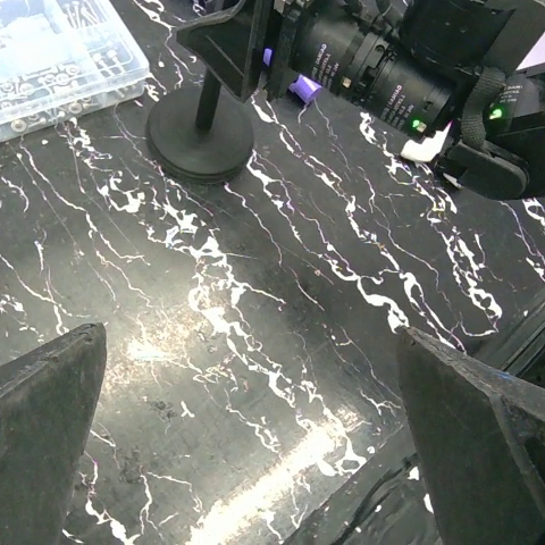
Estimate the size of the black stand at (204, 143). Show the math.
Physical size ≈ 10.9 cm
Opposite edges: (174, 91), (226, 180)
Size in pixels = sqrt((226 - 174)^2 + (180 - 91)^2) = 103 px
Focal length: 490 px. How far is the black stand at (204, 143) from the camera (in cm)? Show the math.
Distance from the camera = focal length * physical size / size in pixels = 490 * 10.9 / 103 = 51.9 cm
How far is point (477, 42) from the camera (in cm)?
26.5
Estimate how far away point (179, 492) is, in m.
0.389
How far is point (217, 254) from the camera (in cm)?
46.8
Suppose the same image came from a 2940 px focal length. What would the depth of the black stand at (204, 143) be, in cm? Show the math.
Distance from the camera = focal length * physical size / size in pixels = 2940 * 10.9 / 103 = 311.1 cm
